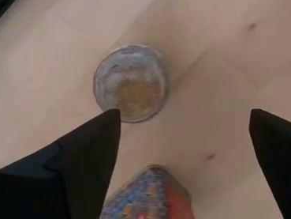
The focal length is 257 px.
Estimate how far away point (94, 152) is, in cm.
7.6
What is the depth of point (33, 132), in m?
0.180
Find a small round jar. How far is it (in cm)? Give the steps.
Location: (130, 82)
Endpoints: (93, 84), (167, 84)
Apparent span = 167 - 93 = 74 px
True span ≈ 3.6 cm
Depth = focal length * true span / apparent span = 257 * 3.6 / 74 = 12.5 cm
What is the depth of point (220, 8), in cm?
16.8
